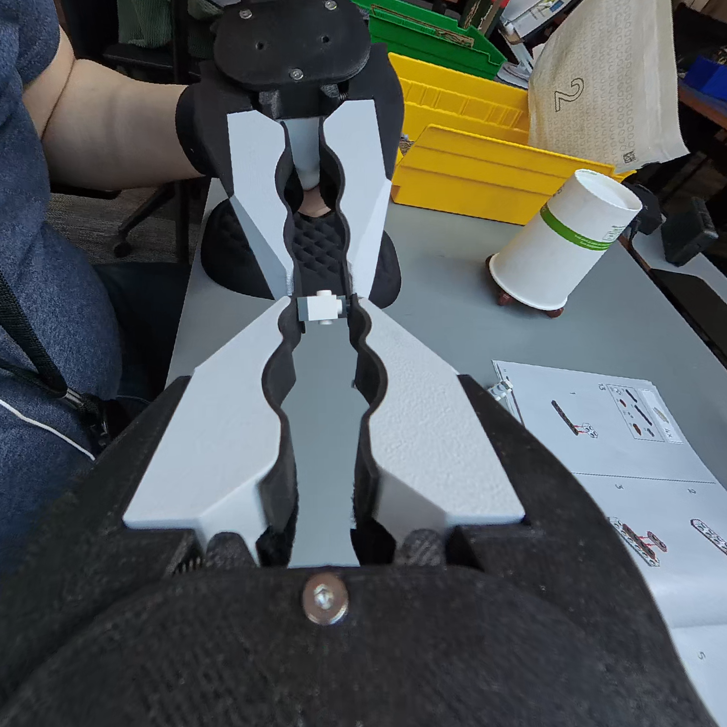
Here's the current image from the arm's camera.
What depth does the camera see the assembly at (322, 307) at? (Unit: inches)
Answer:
About 5.0 inches.
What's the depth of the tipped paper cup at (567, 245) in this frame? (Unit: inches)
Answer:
Somewhere near 13.9 inches.
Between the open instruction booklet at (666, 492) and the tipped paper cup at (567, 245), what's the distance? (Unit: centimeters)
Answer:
Around 21.3 centimeters.
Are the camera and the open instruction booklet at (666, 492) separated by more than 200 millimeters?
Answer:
yes
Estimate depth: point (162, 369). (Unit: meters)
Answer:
Depth: 0.325 meters.
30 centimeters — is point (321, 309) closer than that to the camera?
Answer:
yes
